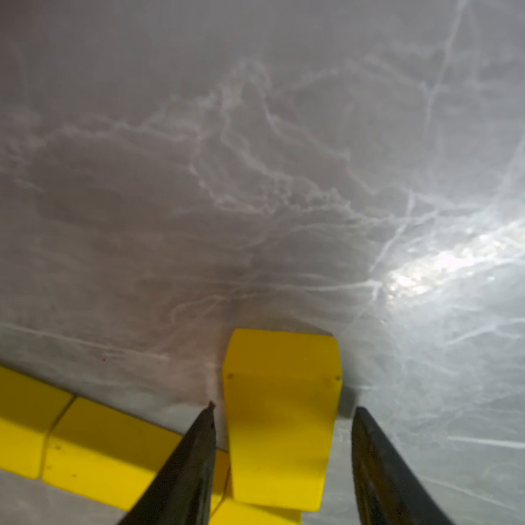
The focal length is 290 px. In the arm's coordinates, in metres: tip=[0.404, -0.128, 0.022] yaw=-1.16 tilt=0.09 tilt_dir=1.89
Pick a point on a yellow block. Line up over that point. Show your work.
Yellow block: at (282, 422)
Where the gripper would land: (286, 424)
Error right in the picture ≈ 0.000 m
Error up in the picture ≈ 0.012 m
Picture right, in the arm's axes = (cos(yaw), sin(yaw)) = (cos(-1.16), sin(-1.16)) = (0.399, -0.917)
Picture up, in the arm's axes = (-sin(yaw), cos(yaw)) = (0.917, 0.399)
Move = error right * picture right + error up * picture up = 0.000 * (0.399, -0.917) + 0.012 * (0.917, 0.399) = (0.011, 0.005) m
Target = tip + move = (0.404, -0.128) + (0.011, 0.005) = (0.415, -0.123) m
Length of the move = sqrt(0.011^2 + 0.005^2) = 0.012 m
Lined up to begin with (within 0.02 m)? 0.012 < 0.02, so yes
